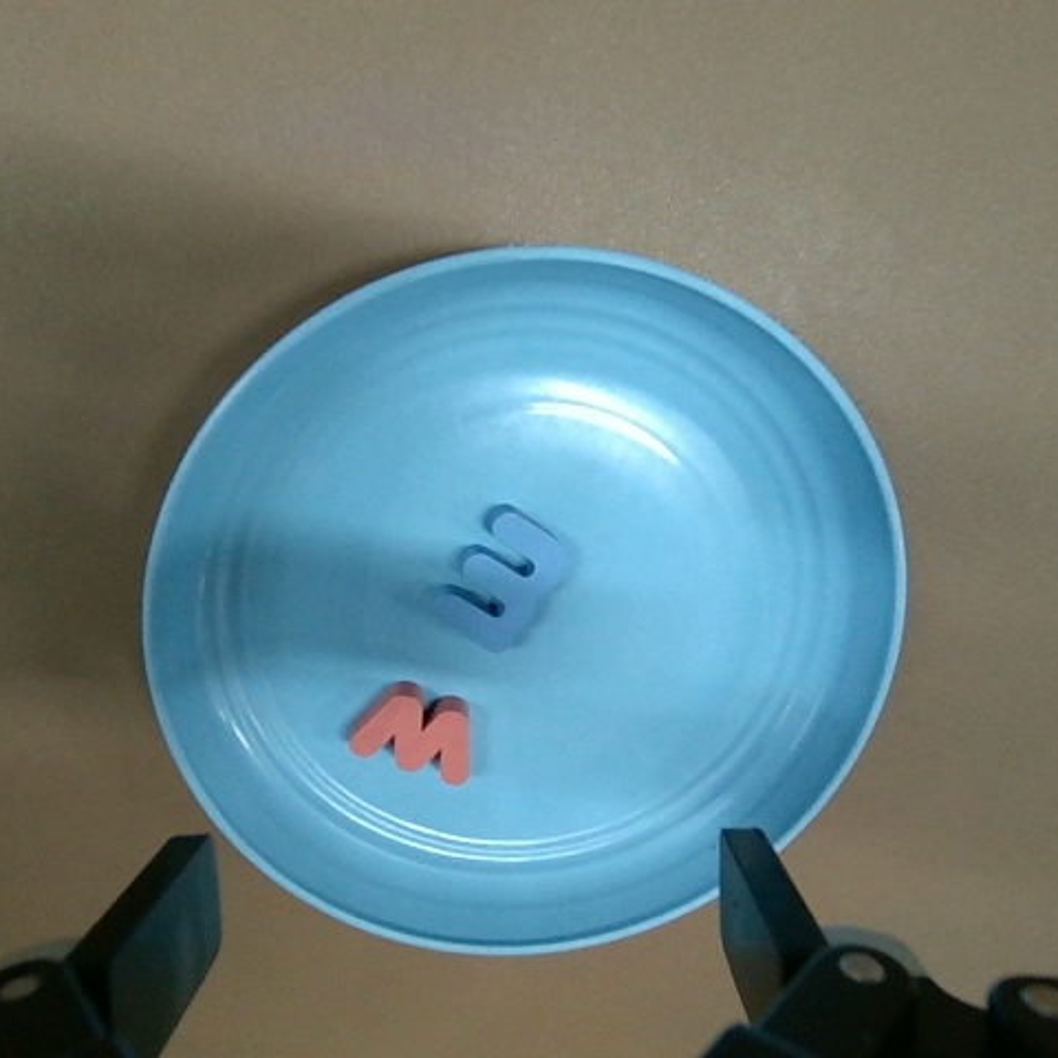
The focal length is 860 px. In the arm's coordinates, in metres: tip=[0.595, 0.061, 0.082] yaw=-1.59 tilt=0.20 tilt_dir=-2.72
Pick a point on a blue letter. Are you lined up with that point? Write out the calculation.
Blue letter: pixel (505, 578)
Going straight down, the gripper lands at: (461, 660)
Offset right in the picture ≈ 0.012 m
Offset up in the picture ≈ 0.026 m
Picture right, in the arm's axes = (cos(yaw), sin(yaw)) = (cos(-1.59), sin(-1.59)) = (-0.019, -1.000)
Picture up, in the arm's axes = (-sin(yaw), cos(yaw)) = (1.000, -0.019)
Move = offset right × picture right + offset up × picture up = 0.012 × (-0.019, -1.000) + 0.026 × (1.000, -0.019) = (0.026, -0.012) m
New position = tip + move = (0.595, 0.061) + (0.026, -0.012) = (0.621, 0.049) m
Distance to move = √(0.026² + (-0.012)²) = 0.029 m
Lined up (within 0.02 m)? 0.029 ≥ 0.02, so no
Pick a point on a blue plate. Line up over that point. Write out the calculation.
Blue plate: pixel (699, 488)
Going straight down, the gripper lands at: (461, 660)
Offset right in the picture ≈ 0.067 m
Offset up in the picture ≈ 0.047 m
Picture right, in the arm's axes = (cos(yaw), sin(yaw)) = (cos(-1.59), sin(-1.59)) = (-0.019, -1.000)
Picture up, in the arm's axes = (-sin(yaw), cos(yaw)) = (1.000, -0.019)
Move = offset right × picture right + offset up × picture up = 0.067 × (-0.019, -1.000) + 0.047 × (1.000, -0.019) = (0.046, -0.068) m
New position = tip + move = (0.595, 0.061) + (0.046, -0.068) = (0.641, -0.007) m
Distance to move = √(0.046² + (-0.068)²) = 0.082 m
Lined up to begin with (within 0.02 m)? 0.082 ≥ 0.02, so no
